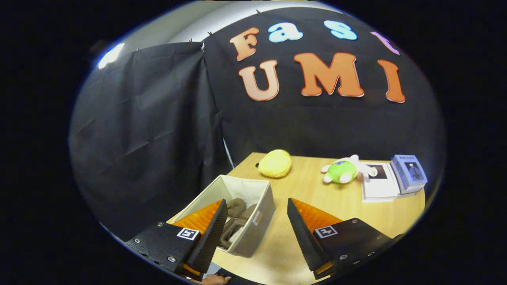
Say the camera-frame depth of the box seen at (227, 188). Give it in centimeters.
It's about 44.3 centimeters away.
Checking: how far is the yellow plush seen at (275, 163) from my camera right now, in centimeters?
That's 58.7 centimeters.
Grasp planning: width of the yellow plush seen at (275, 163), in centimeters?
15.6 centimeters, roughly.
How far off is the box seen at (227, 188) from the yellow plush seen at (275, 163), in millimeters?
That's roughly 254 millimeters.
